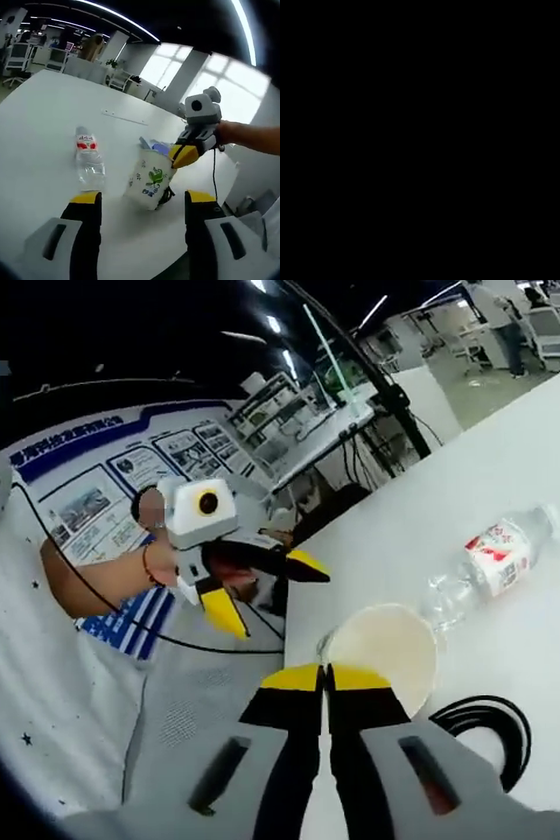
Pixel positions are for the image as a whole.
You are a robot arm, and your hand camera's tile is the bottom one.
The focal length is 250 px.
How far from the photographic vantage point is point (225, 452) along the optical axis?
3430 millimetres

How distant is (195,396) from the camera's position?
337.7 cm

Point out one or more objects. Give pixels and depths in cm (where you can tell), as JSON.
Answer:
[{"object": "cup", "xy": [382, 644], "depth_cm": 11.4}, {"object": "black cable", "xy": [491, 721]}]

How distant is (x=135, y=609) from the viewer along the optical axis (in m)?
1.446

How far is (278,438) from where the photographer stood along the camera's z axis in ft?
12.171

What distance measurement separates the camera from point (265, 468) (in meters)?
3.960

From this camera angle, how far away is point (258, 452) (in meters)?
3.865

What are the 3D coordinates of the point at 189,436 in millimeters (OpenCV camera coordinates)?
(-1286, -1624, 2887)

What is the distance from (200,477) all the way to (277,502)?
124.8 centimetres

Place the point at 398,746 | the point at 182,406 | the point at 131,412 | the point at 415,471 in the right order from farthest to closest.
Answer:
the point at 182,406
the point at 131,412
the point at 415,471
the point at 398,746

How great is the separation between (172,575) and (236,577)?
0.317 ft

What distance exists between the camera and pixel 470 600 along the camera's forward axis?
0.168 meters

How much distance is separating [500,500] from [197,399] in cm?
459.9

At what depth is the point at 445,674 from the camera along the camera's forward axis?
169mm

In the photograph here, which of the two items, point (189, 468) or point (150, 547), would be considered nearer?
point (150, 547)

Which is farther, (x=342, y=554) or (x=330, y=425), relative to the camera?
(x=330, y=425)

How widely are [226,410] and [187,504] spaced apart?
5.039 meters

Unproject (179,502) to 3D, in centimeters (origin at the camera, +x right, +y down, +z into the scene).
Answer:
(-10.5, -5.7, 23.3)
